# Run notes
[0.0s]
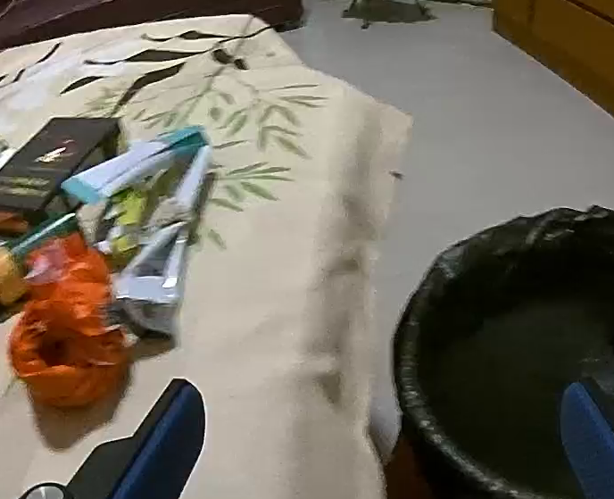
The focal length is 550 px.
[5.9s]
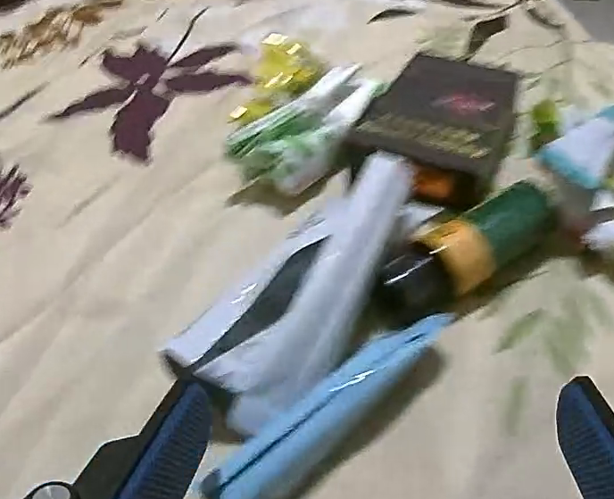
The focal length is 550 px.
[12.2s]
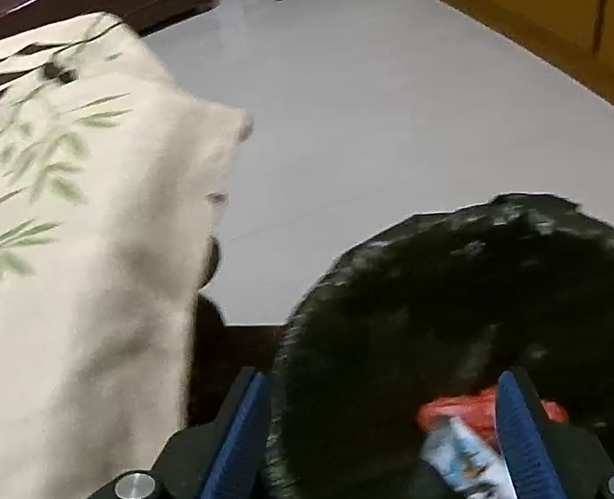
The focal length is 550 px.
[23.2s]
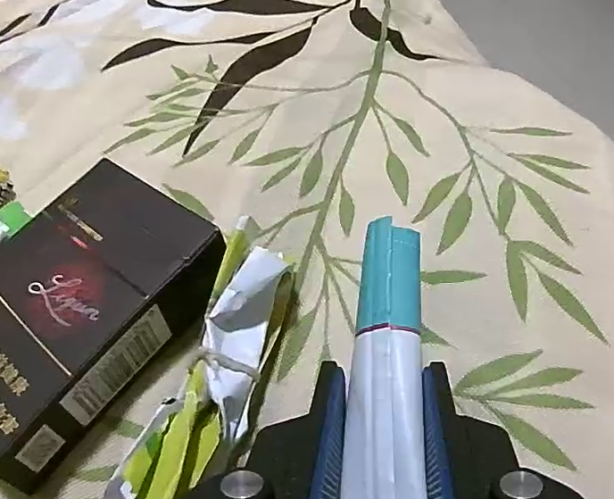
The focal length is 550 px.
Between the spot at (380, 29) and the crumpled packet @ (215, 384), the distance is 0.7 feet.
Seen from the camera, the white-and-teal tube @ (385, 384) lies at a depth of 0.4 feet.
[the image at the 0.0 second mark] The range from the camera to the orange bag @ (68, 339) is 0.6 feet.
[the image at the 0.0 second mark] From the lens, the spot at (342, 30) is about 7.1 feet away.
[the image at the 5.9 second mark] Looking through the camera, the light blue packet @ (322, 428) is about 0.4 feet away.
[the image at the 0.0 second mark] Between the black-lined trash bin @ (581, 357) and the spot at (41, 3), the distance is 7.0 feet.
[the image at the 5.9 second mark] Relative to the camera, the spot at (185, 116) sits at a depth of 0.9 feet.
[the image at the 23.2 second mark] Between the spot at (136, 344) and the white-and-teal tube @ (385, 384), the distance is 0.2 feet.
